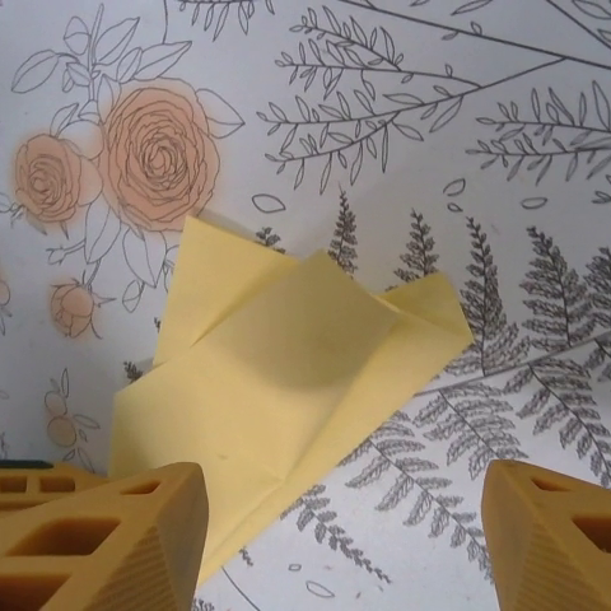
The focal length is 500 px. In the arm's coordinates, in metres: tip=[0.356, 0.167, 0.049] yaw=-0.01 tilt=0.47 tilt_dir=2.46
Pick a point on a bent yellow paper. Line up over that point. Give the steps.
Bent yellow paper: at (283, 363)
Where the gripper would land: (396, 419)
Error right in the image: about -0.028 m
Error up in the image: about 0.013 m
Image right, in the arm's axes = (cos(yaw), sin(yaw)) = (cos(-0.01), sin(-0.01)) = (1.000, -0.010)
Image up, in the arm's axes = (-sin(yaw), cos(yaw)) = (0.010, 1.000)
Move = error right * image right + error up * image up = -0.028 * (1.000, -0.010) + 0.013 * (0.010, 1.000) = (-0.028, 0.013) m
New position = tip + move = (0.356, 0.167) + (-0.028, 0.013) = (0.328, 0.180) m
Distance to move = sqrt((-0.028)^2 + 0.013^2) = 0.031 m
Lined up to begin with (within 0.02 m)? 0.031 >= 0.02, so no
